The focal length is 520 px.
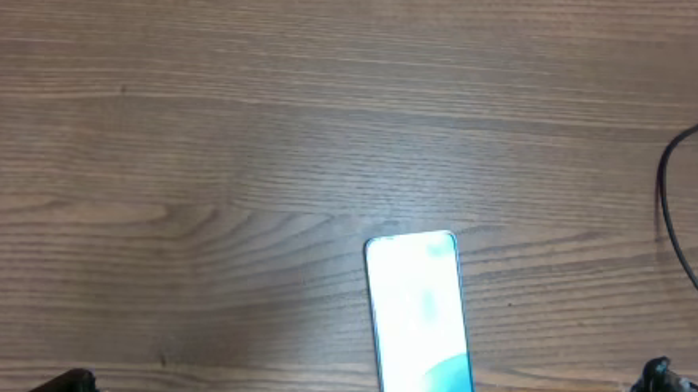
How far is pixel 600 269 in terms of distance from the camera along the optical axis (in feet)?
1.472

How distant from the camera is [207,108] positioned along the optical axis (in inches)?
16.66

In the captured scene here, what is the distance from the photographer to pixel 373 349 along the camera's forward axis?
415mm

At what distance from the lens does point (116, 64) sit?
0.419 meters

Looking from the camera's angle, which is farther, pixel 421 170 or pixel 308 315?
pixel 421 170

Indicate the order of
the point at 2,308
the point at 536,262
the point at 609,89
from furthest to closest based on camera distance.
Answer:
1. the point at 609,89
2. the point at 536,262
3. the point at 2,308

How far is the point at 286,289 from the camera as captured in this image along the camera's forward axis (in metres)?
0.412

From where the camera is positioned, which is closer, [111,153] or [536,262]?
[111,153]

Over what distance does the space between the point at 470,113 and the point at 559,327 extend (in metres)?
0.200

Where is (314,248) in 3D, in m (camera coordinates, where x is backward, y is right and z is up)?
(-0.419, -0.028, -0.043)

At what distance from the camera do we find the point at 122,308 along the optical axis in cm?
39.5

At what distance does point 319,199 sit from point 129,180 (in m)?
0.151

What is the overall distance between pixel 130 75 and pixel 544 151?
35.5 centimetres

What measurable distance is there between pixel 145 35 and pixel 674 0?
484 mm

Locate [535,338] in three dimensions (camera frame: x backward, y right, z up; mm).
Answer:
(-433, 159, -122)

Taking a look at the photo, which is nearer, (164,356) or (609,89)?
(164,356)

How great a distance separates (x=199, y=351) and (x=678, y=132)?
46.5cm

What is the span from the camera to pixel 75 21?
41.9 centimetres

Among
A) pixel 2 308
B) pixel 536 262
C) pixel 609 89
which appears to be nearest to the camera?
pixel 2 308

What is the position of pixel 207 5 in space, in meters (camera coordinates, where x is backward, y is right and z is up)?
(-0.434, -0.118, 0.158)

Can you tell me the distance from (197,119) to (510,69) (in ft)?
0.898

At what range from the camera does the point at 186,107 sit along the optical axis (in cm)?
42.1

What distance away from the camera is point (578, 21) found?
47.7 centimetres
